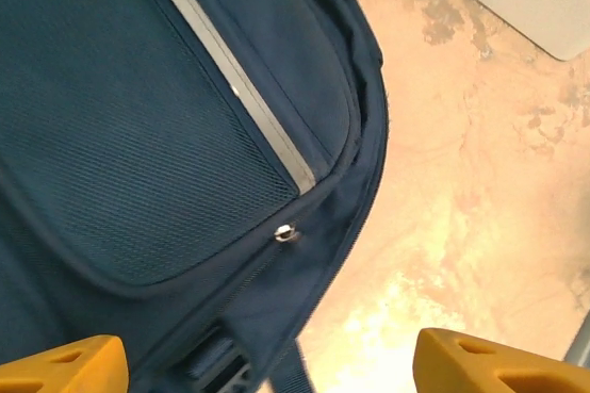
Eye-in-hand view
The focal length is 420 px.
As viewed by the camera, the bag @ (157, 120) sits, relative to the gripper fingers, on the left.
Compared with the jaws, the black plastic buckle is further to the left in the image.
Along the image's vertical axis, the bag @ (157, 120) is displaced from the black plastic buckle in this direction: up.
